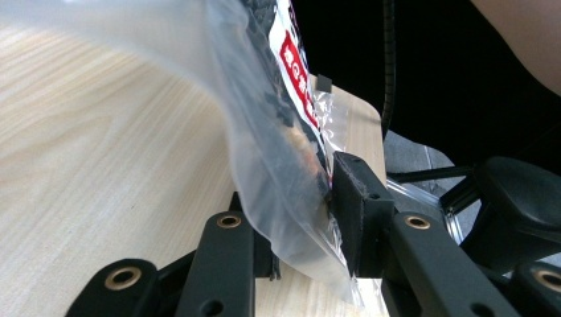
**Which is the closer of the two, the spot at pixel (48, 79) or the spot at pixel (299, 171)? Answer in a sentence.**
For the spot at pixel (48, 79) versus the spot at pixel (299, 171), closer to the camera is the spot at pixel (299, 171).

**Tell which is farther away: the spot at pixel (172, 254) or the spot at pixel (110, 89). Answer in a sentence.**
In this photo, of the spot at pixel (172, 254) and the spot at pixel (110, 89), the more distant one is the spot at pixel (110, 89).

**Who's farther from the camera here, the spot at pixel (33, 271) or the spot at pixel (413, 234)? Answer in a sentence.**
Between the spot at pixel (33, 271) and the spot at pixel (413, 234), the more distant from the lens is the spot at pixel (33, 271).

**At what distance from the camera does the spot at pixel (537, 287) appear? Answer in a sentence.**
From the lens, the spot at pixel (537, 287) is about 5.8 cm away.

